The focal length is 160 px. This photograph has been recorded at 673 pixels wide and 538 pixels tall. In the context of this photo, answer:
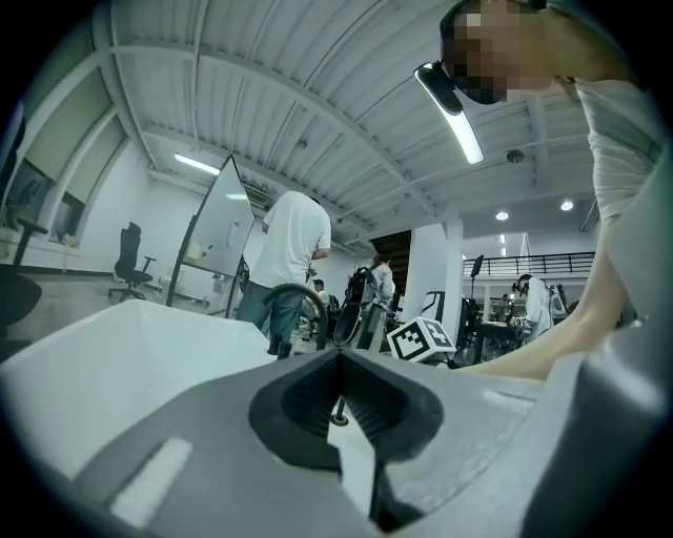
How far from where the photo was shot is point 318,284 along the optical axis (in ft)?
10.110

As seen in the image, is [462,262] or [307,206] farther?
[462,262]

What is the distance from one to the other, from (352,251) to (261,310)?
393.7cm

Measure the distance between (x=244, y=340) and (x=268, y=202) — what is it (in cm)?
357.3

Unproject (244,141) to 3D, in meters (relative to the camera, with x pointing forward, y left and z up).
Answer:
(1.902, 1.496, 2.050)

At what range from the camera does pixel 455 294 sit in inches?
78.33

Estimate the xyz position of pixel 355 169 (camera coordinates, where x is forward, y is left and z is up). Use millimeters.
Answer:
(2278, -280, 1594)

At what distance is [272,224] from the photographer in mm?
1005

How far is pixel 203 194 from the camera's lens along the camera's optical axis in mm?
2798

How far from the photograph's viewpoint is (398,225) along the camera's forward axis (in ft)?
10.224

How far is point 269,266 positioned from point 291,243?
20.4cm

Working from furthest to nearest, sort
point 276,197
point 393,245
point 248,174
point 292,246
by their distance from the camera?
point 393,245 > point 276,197 > point 248,174 > point 292,246

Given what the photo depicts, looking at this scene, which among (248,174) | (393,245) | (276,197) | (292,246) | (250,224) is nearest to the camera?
(292,246)

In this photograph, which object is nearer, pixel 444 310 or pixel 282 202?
pixel 282 202

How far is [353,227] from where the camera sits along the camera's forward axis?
13.116 ft

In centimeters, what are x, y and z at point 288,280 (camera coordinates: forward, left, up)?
(96.6, 31.1, -6.6)

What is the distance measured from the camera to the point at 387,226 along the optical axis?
3357 mm

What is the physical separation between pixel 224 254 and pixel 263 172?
1.950 metres

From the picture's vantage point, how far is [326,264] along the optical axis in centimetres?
460.5

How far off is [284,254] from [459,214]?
2834 millimetres

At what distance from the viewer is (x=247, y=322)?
897 mm

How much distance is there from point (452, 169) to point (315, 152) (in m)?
1.925

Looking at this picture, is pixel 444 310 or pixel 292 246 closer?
pixel 292 246
